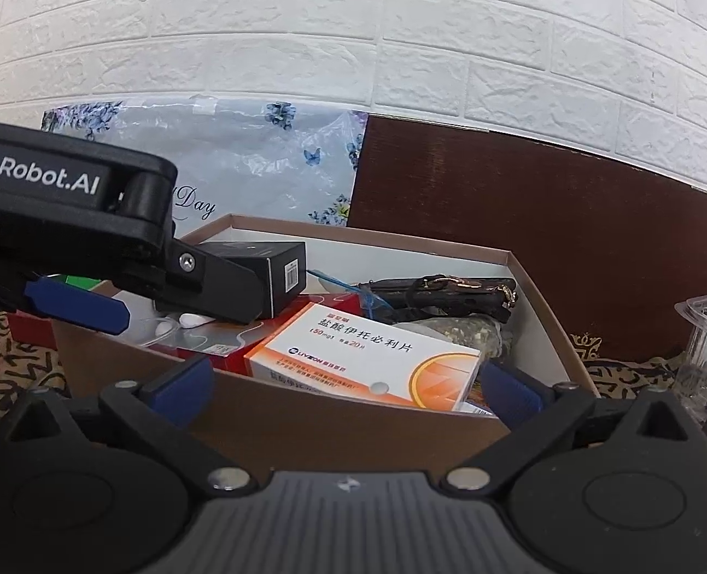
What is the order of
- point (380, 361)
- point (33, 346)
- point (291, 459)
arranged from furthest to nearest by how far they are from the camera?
point (33, 346), point (380, 361), point (291, 459)

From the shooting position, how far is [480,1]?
0.358m

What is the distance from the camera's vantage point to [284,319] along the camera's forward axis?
0.274m

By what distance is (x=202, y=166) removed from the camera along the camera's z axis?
0.426m

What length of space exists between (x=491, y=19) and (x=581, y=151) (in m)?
0.177

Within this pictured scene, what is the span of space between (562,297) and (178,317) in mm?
388

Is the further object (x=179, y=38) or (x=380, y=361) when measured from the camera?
(x=179, y=38)

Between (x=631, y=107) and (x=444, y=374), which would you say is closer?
(x=444, y=374)

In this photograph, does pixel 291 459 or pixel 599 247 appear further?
pixel 599 247

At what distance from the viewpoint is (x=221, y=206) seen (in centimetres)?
43.7

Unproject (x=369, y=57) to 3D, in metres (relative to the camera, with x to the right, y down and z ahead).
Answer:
(0.018, -0.249, 0.395)

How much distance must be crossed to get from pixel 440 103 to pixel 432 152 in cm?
6.6

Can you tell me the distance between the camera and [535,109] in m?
0.393

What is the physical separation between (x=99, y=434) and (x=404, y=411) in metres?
0.116

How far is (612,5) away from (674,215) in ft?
0.874

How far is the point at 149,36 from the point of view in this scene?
40.3 centimetres

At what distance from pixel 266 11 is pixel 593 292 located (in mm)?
496

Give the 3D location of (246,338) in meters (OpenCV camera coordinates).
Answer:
(-0.064, 0.031, 0.239)

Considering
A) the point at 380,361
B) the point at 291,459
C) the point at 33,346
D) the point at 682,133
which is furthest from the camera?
the point at 682,133

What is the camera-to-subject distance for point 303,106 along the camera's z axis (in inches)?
15.50

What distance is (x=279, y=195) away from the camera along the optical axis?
1.385 ft

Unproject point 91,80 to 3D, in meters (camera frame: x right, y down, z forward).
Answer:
(-0.365, -0.281, 0.427)

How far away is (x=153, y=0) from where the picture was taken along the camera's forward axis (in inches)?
15.14
